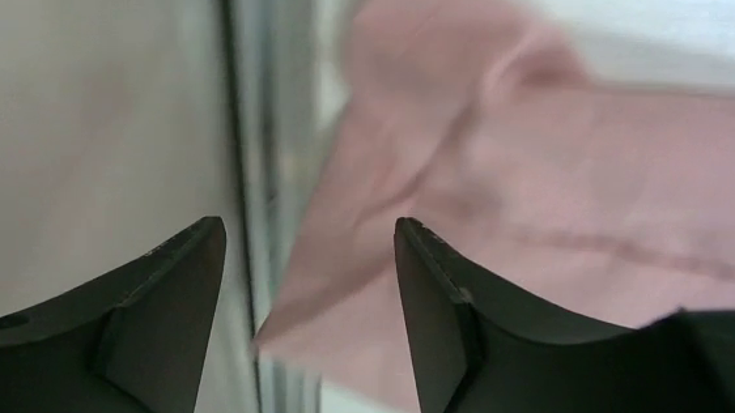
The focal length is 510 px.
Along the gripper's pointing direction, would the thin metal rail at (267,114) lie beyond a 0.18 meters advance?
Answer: No
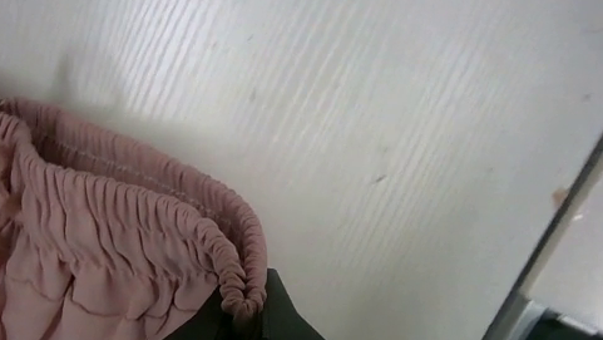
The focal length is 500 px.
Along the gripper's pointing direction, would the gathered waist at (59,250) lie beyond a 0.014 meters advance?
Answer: Yes
